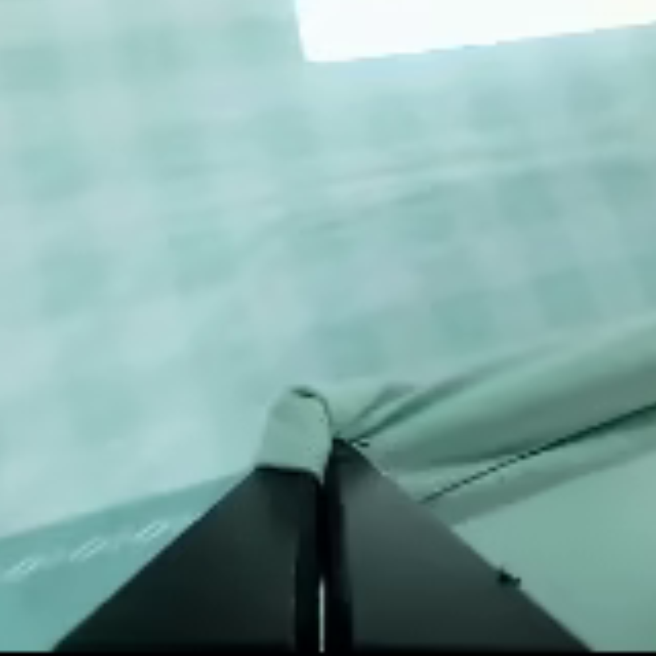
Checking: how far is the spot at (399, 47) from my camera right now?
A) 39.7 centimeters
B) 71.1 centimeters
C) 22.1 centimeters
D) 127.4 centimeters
B
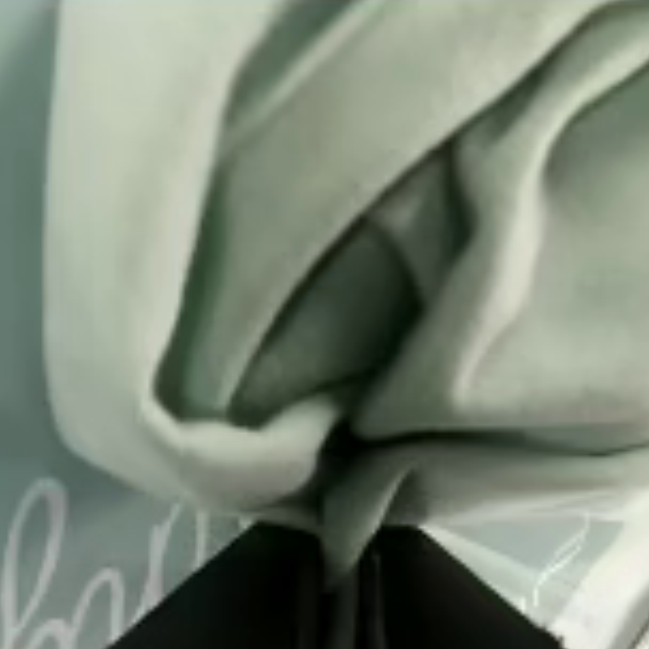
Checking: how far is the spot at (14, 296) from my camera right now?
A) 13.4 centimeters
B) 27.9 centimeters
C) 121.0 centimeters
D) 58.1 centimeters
A
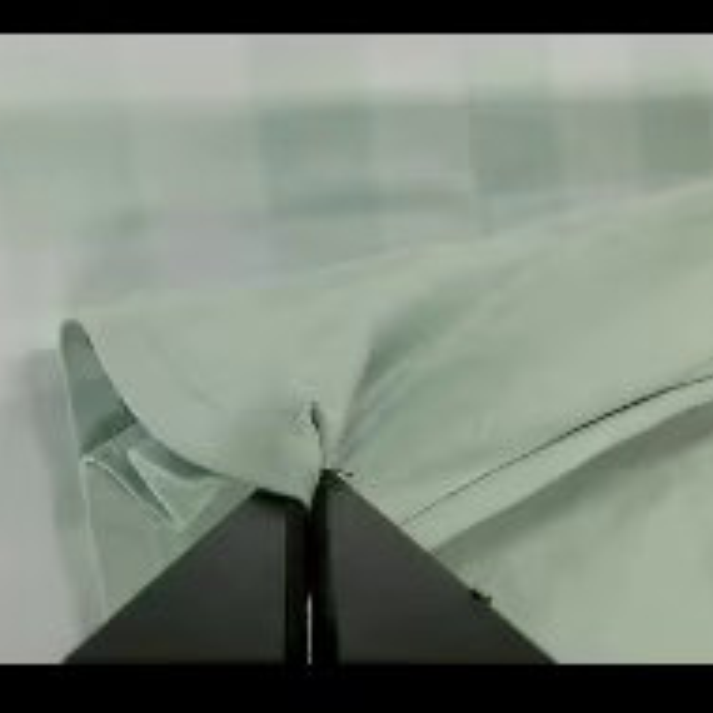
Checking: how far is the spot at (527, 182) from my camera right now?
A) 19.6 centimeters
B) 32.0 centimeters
B
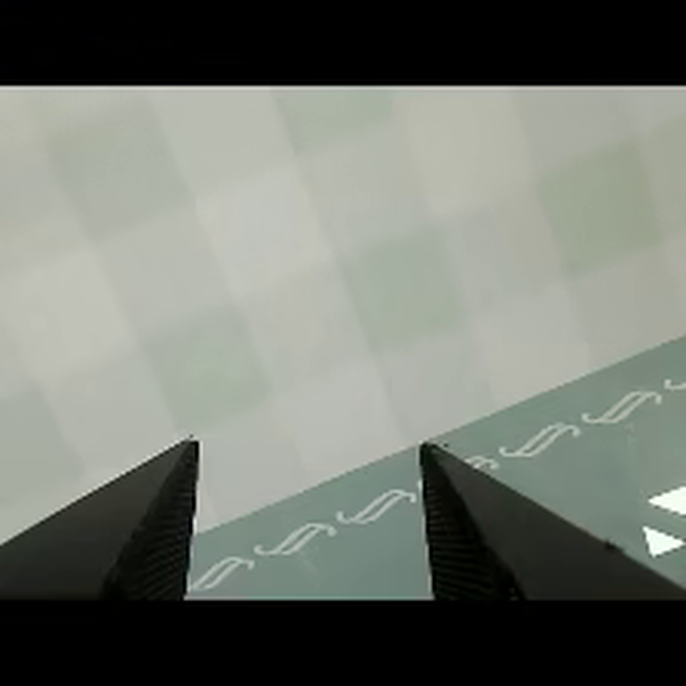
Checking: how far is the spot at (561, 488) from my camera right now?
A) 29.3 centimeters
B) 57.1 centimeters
A
